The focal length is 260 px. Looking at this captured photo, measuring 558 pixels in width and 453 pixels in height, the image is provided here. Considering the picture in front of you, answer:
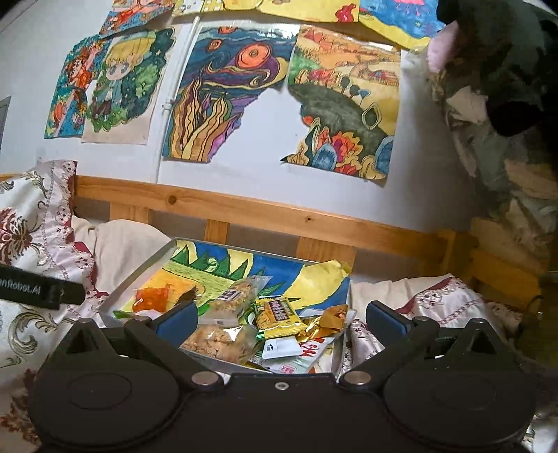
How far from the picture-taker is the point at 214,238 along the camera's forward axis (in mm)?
514

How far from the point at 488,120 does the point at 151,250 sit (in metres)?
0.662

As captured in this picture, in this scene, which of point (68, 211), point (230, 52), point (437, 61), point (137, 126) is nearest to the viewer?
point (437, 61)

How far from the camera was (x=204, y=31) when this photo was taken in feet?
1.593

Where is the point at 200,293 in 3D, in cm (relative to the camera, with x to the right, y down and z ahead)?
(-14.0, 9.1, 42.1)

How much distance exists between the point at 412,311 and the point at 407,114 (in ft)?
1.428

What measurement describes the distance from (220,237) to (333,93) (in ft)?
1.306

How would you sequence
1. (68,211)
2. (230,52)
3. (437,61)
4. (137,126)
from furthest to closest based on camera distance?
1. (137,126)
2. (230,52)
3. (68,211)
4. (437,61)

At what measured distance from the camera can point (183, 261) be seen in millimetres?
495

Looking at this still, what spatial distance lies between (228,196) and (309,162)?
18.8 centimetres

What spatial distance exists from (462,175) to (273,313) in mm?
552

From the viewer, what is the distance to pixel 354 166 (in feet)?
1.763

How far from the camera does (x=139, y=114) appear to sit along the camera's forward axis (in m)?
0.532

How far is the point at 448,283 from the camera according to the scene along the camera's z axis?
35.1cm

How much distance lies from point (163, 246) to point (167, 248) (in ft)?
0.060

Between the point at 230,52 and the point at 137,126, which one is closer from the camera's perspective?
the point at 230,52

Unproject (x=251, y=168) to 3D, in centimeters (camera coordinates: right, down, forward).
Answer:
(-6.8, -15.7, 55.2)

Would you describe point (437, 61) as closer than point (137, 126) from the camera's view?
Yes

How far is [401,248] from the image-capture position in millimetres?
494

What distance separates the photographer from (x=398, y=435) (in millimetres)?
36

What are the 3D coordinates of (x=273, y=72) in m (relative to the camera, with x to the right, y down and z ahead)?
(-0.021, -0.382, 0.505)

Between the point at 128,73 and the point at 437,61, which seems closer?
the point at 437,61

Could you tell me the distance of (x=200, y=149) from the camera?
54.7 centimetres
